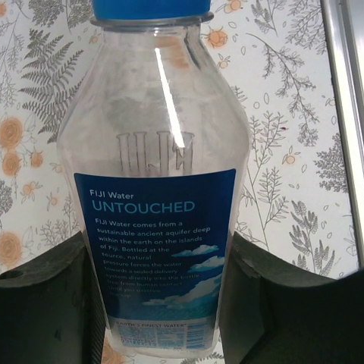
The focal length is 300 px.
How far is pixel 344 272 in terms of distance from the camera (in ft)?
0.892

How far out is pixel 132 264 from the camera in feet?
0.281

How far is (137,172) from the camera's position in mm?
71

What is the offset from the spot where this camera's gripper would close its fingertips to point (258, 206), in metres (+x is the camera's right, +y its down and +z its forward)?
(0.084, 0.005, 0.143)

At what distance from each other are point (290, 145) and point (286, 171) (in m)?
0.026

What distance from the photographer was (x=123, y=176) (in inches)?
2.78

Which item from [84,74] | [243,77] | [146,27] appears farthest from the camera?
[84,74]

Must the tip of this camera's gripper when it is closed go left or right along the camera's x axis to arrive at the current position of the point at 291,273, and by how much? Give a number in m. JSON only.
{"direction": "right", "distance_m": 0.038}

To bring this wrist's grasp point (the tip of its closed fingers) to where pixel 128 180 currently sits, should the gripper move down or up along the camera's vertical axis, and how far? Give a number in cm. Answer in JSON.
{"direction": "up", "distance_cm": 2.0}

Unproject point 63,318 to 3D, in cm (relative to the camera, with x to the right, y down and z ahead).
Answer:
(-2.8, 3.2, 6.7)

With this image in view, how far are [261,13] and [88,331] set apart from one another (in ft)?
1.067

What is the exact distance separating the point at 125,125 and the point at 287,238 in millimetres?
250

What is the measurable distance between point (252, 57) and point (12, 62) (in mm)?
304

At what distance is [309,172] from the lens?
28.4 centimetres

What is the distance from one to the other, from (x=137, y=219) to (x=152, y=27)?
1.82 inches

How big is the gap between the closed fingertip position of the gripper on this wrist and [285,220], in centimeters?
17.5

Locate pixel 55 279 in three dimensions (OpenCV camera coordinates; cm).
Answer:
(-3.0, 2.4, 6.9)

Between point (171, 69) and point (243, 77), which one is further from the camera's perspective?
point (243, 77)

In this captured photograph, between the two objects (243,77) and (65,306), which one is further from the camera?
(243,77)

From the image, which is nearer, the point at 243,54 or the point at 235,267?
the point at 235,267

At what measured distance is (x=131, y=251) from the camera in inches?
3.25

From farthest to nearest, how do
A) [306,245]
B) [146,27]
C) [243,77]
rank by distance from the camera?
[243,77] → [306,245] → [146,27]

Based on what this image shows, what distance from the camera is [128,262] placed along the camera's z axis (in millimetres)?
85

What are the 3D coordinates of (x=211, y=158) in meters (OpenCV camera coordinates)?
(0.007, -0.006, 0.073)

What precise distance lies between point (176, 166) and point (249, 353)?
50 mm

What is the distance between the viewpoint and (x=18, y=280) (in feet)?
0.216

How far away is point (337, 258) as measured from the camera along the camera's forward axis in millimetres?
274
